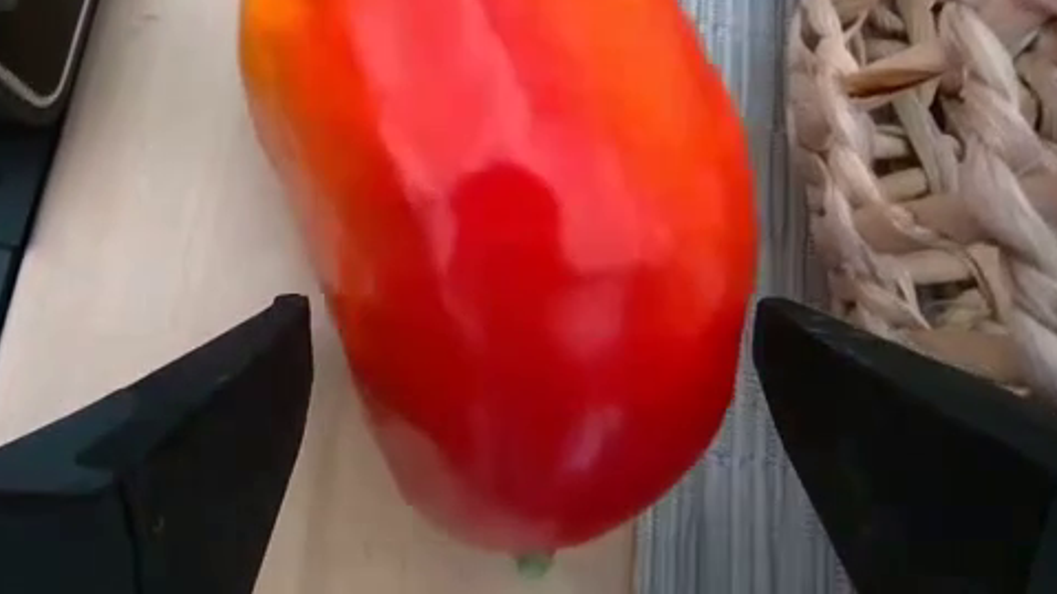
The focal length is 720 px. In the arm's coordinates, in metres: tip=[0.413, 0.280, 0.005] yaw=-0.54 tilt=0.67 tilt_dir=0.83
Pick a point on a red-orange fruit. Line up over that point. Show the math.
Red-orange fruit: pixel (495, 131)
Spot straight below the gripper: (551, 323)
Offset right in the picture: about -0.015 m
Offset up in the picture: about 0.017 m
Picture right, in the arm's axes = (cos(yaw), sin(yaw)) = (cos(-0.54), sin(-0.54)) = (0.858, -0.514)
Picture up, in the arm's axes = (-sin(yaw), cos(yaw)) = (0.514, 0.858)
Move = offset right * picture right + offset up * picture up = -0.015 * (0.858, -0.514) + 0.017 * (0.514, 0.858) = (-0.004, 0.022) m
Target = tip + move = (0.413, 0.280) + (-0.004, 0.022) = (0.409, 0.302) m
Distance to move = sqrt((-0.004)^2 + 0.022^2) = 0.022 m
Lined up to begin with (within 0.02 m)? 0.022 >= 0.02, so no
